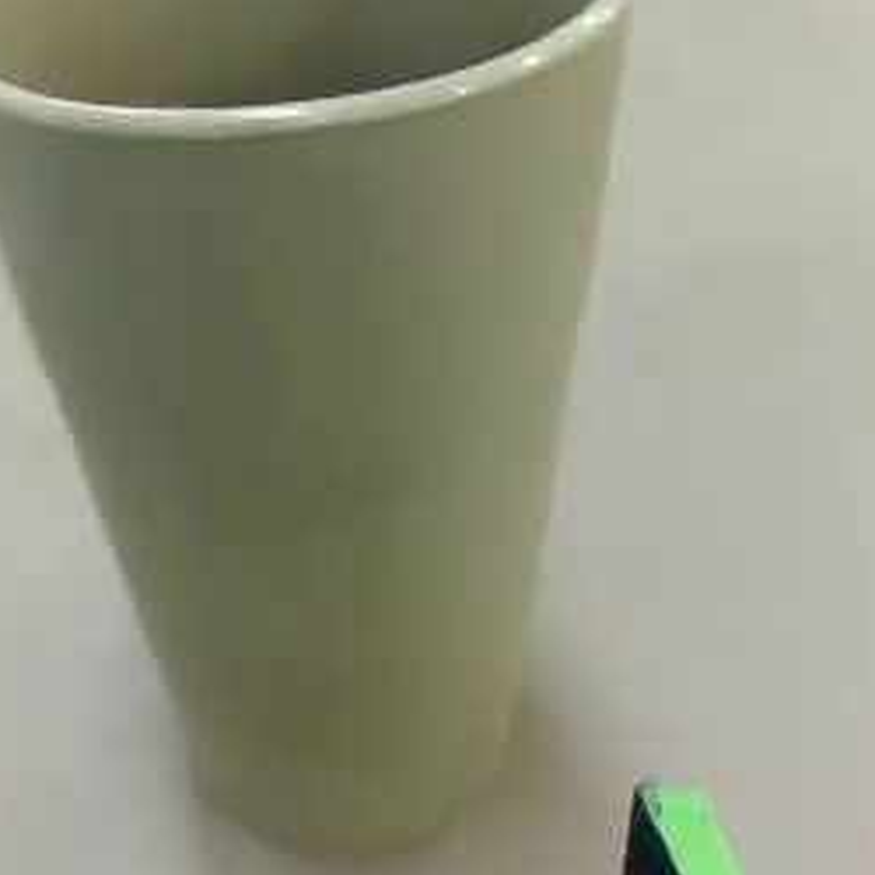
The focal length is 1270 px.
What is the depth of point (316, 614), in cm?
17.3
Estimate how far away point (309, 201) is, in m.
0.125
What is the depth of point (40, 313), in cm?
15.3
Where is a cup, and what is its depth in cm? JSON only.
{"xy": [309, 358], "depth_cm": 14.0}
